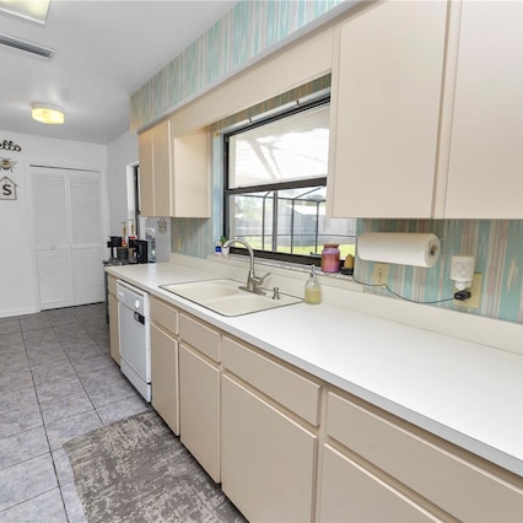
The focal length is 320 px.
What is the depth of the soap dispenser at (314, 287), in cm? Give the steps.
Edges: (313, 265), (312, 304)
Real size ≈ 20.1 cm
Apparent size = √((313 − 312)² + (304 − 265)²) = 39 px
Distance from the camera = focal length × real size / apparent size = 320 × 20.1 / 39 = 164.9 cm
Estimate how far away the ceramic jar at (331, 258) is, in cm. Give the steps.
Edges: (331, 243), (330, 273)
Real size ≈ 15.3 cm
Apparent size = √((331 − 330)² + (273 − 243)²) = 30 px
Distance from the camera = focal length × real size / apparent size = 320 × 15.3 / 30 = 163.2 cm
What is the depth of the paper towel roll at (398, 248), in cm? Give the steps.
Edges: (355, 249), (440, 250)
Real size ≈ 32.1 cm
Apparent size = √((440 − 355)² + (250 − 249)²) = 85 px
Distance from the camera = focal length × real size / apparent size = 320 × 32.1 / 85 = 120.8 cm
